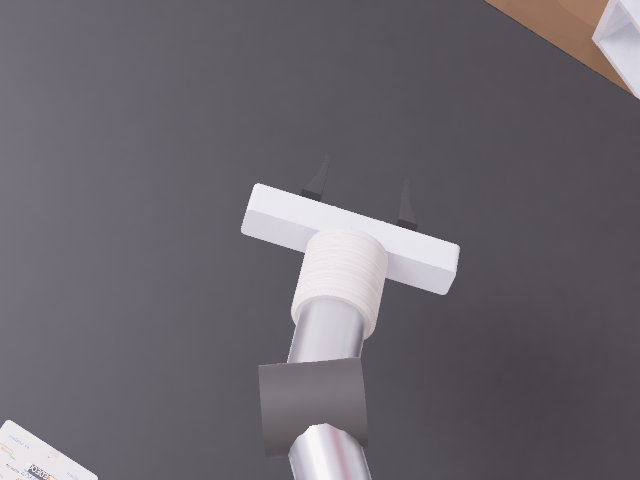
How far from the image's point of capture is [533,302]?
3.938 feet

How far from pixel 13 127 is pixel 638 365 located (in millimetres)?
538

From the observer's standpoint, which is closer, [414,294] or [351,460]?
[351,460]

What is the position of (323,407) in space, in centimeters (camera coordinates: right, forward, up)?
(0.2, 89.1, -9.9)

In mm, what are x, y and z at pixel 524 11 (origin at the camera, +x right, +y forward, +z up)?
(272, 2014, 304)

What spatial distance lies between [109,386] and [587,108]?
448mm

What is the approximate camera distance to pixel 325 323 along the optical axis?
93.7 cm

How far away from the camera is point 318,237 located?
98.9 cm

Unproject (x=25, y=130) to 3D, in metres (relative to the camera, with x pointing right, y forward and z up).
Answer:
(-0.241, 1.236, 0.090)

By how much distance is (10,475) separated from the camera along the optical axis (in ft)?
3.815

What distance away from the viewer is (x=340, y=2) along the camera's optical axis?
1.266 metres

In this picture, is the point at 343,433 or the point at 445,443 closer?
the point at 343,433

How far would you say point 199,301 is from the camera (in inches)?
47.23

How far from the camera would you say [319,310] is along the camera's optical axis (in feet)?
3.102

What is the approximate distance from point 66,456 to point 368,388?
9.43 inches

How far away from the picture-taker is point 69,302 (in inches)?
47.21

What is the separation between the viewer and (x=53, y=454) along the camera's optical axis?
116.7 centimetres

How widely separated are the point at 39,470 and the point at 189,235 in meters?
0.218

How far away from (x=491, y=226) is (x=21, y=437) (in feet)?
1.333

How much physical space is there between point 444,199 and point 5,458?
0.402m

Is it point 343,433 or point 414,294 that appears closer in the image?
point 343,433
